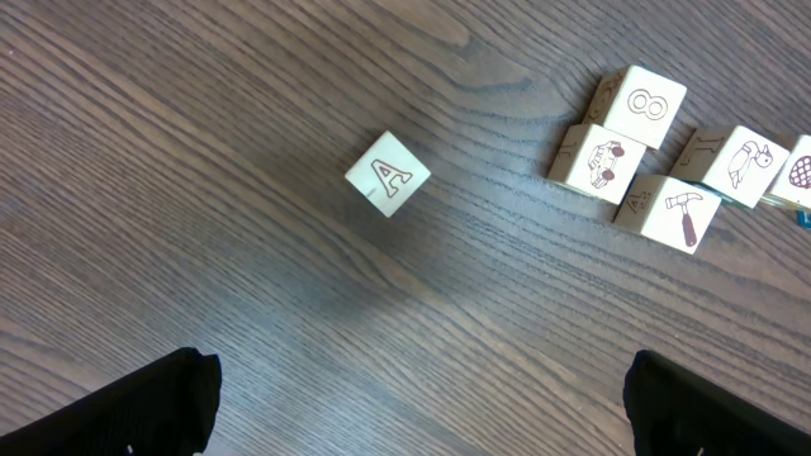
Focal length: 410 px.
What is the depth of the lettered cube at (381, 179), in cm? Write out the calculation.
True span ≈ 3.0 cm
Edges: (365, 196), (410, 152)
Apparent span = √((410 − 365)² + (196 − 152)²) = 63 px
Distance from the camera = focal length × true span ÷ apparent span = 410 × 3.0 ÷ 63 = 19.5 cm
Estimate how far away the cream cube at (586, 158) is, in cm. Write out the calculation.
True span ≈ 3.6 cm
Edges: (561, 147), (631, 177)
Apparent span = √((631 − 561)² + (177 − 147)²) = 76 px
Distance from the camera = focal length × true span ÷ apparent span = 410 × 3.6 ÷ 76 = 19.4 cm
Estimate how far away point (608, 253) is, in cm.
23.2
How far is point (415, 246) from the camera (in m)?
0.231
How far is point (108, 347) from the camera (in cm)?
24.2
